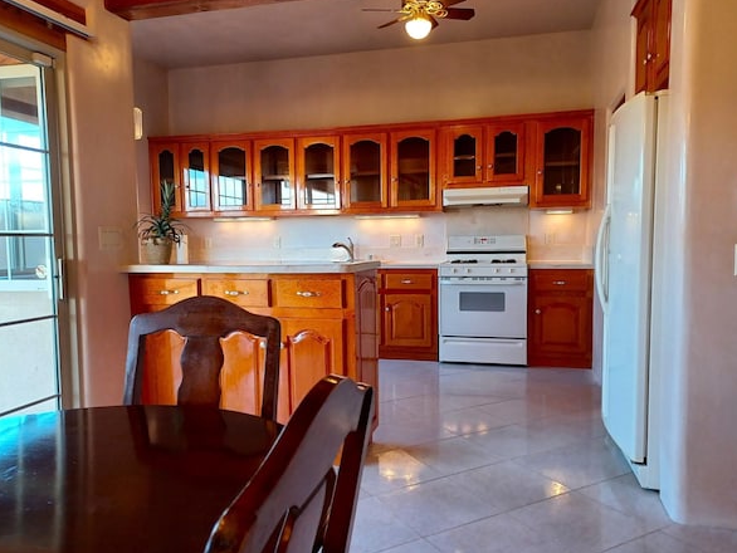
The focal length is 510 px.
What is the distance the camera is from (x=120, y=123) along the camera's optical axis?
2689 millimetres

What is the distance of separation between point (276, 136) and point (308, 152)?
368mm

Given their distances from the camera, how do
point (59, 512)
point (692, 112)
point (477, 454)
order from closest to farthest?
point (59, 512) < point (692, 112) < point (477, 454)

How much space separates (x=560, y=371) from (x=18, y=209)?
383 cm

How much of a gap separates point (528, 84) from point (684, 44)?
9.74 ft

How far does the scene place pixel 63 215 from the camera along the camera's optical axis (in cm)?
241

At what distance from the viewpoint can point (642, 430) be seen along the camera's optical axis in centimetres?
223

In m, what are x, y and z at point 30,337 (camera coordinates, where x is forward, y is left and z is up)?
(2.28, 1.51, -0.27)

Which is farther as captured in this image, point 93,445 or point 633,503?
point 633,503

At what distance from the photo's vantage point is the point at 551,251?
471 centimetres

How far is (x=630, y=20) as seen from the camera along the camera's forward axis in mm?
2979

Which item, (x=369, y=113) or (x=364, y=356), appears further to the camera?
(x=369, y=113)

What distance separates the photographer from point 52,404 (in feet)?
7.87

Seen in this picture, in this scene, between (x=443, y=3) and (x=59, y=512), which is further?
(x=443, y=3)

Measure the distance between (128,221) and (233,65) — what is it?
10.4ft

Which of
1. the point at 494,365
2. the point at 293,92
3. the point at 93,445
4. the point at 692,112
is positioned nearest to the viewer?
the point at 93,445

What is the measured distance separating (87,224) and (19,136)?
1.55ft

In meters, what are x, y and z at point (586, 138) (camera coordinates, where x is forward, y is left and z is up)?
(4.27, -1.84, 1.16)

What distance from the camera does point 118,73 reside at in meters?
2.67

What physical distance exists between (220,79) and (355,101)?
150cm

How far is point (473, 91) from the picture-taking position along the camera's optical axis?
15.8ft

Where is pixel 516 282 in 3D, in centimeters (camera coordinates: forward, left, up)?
(428, -124, -5)

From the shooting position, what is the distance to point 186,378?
1.44m
